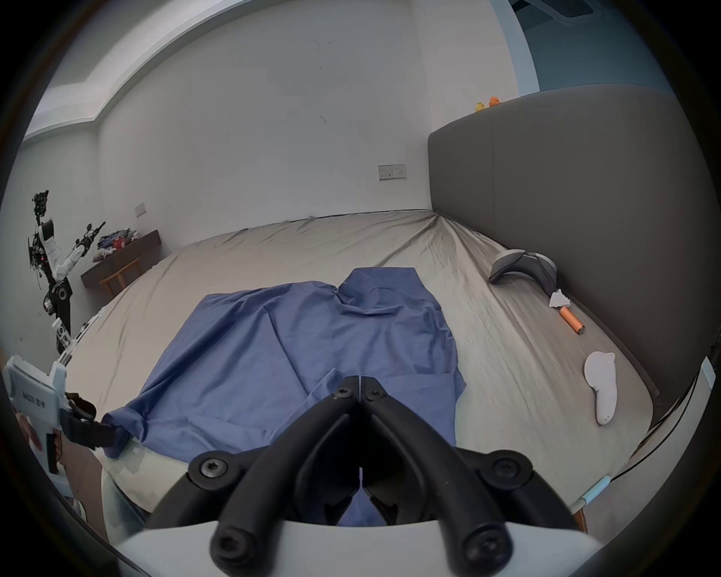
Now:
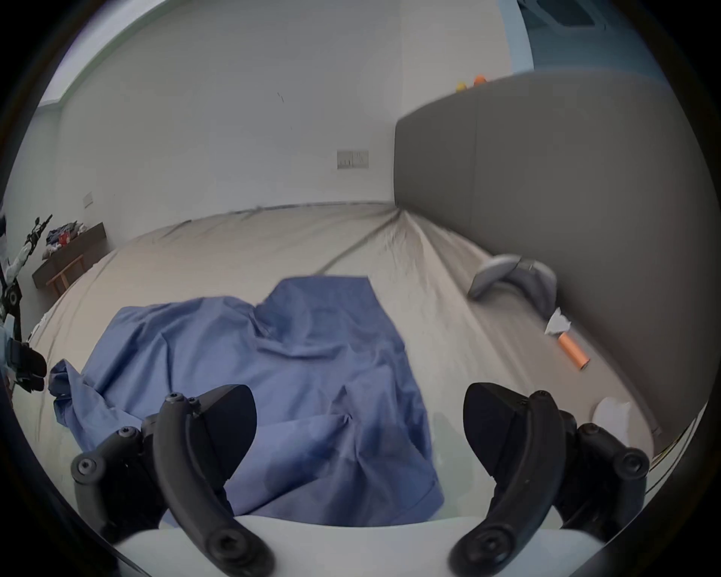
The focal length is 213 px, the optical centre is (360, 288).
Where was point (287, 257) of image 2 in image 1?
[350, 256]
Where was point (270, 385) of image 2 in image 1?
[354, 331]
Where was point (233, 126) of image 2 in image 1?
[283, 145]
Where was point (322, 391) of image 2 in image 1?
[389, 331]
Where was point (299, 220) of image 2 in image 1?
[351, 228]
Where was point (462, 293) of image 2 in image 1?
[484, 279]
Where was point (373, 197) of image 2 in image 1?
[413, 205]
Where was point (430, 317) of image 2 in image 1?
[459, 293]
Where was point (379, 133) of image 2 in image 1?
[413, 147]
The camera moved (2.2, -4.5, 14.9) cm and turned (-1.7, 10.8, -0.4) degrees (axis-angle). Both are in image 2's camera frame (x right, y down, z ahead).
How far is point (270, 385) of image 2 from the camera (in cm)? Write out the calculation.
Same point in image 1: (354, 331)
Lens distortion: too large to triangulate
Depth ≈ 20.7 cm
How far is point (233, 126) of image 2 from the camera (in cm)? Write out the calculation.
Same point in image 1: (283, 145)
Lens distortion: too large to triangulate
Depth ≈ 81.6 cm
